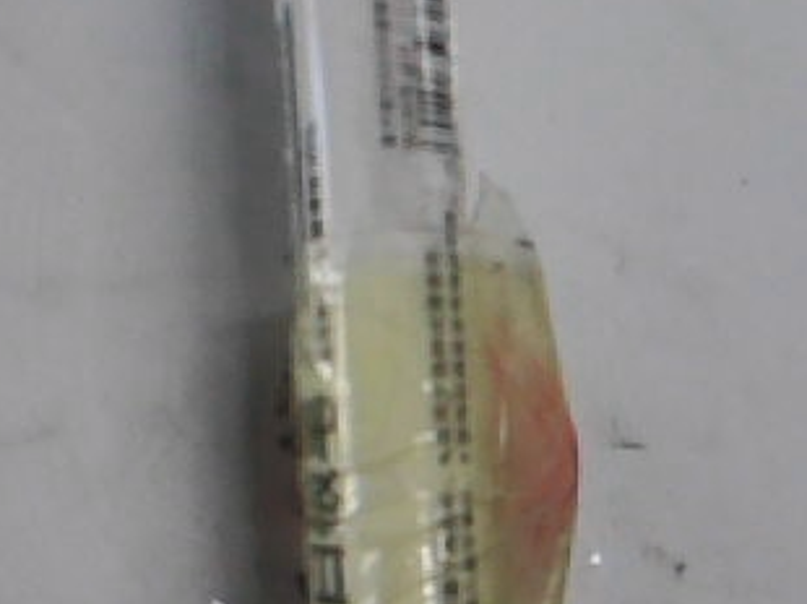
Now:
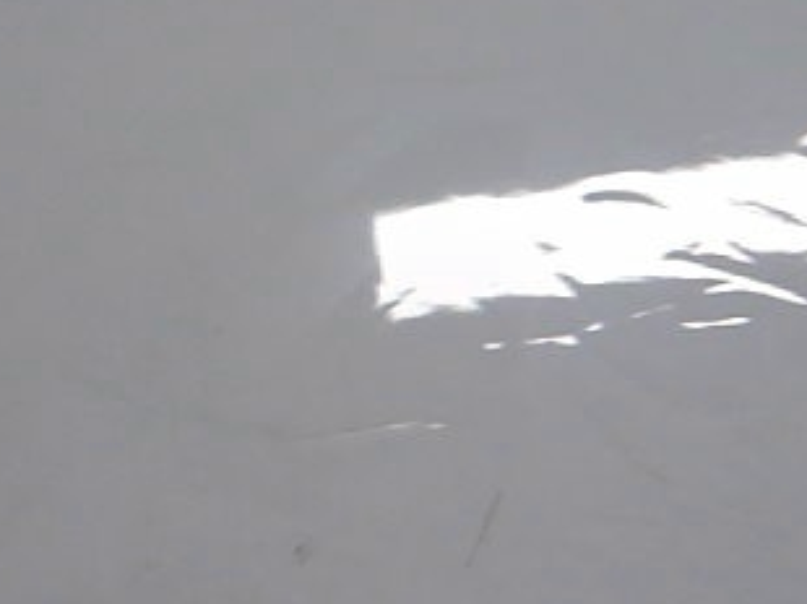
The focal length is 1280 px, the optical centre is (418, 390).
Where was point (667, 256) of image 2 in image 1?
out of view
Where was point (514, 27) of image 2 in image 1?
out of view
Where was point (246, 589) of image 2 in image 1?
out of view
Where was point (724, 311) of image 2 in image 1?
out of view
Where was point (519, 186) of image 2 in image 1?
out of view
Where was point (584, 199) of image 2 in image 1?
out of view
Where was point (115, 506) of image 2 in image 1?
out of view
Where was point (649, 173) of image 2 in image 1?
out of view
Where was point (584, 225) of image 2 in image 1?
out of view
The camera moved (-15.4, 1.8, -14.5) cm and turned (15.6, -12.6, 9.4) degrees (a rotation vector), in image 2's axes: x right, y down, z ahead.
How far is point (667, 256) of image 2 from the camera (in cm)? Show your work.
Match in image 1: out of view, so can't triangulate
Depth: about 26.7 cm
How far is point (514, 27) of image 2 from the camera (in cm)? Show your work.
Match in image 1: out of view, so can't triangulate
Depth: about 28.4 cm
